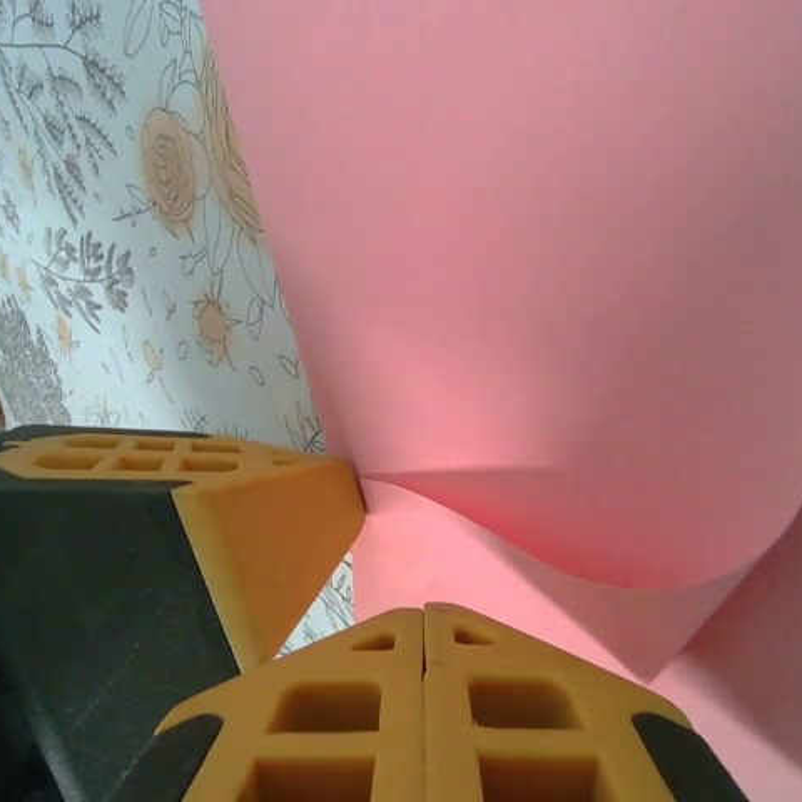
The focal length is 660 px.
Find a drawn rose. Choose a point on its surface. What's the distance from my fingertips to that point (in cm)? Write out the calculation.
Where the fingertips would meet: pixel (425, 639), depth ≈ 9.4 cm
Drawn rose: pixel (169, 174), depth ≈ 15.7 cm
Ahead = object depth - fingertip depth = 15.7 - 9.4 = 6.3 cm
Right of the fingertips ≈ -6.1 cm
Down from the fingertips ≈ -8.8 cm
Total distance = √(ahead² + right² + down²) = √(6.3² + (-6.1)² + (-8.8)²) = 12.4 cm
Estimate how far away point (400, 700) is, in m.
0.066
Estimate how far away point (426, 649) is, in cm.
7.7
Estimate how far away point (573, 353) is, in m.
0.087
